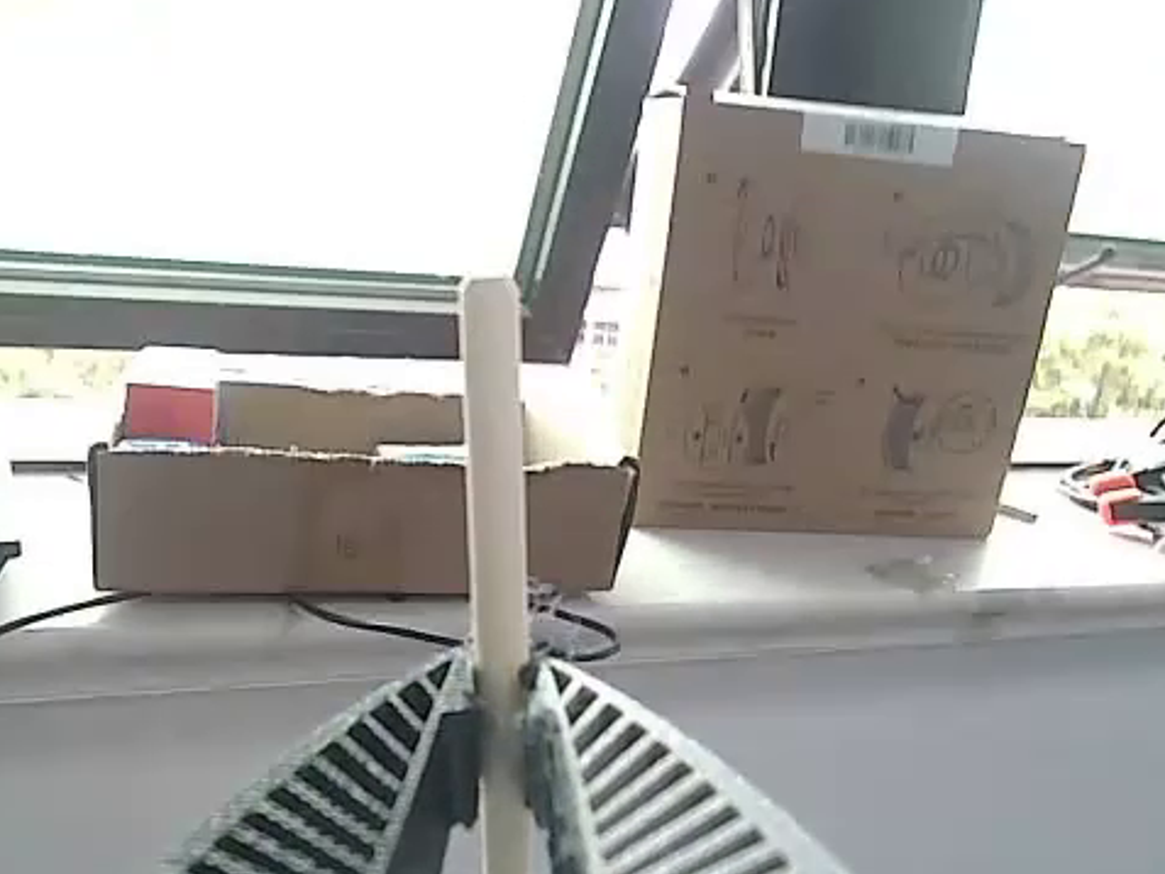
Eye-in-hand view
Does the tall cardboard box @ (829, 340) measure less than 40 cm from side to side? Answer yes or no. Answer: Yes.
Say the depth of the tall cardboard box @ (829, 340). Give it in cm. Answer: 49.7
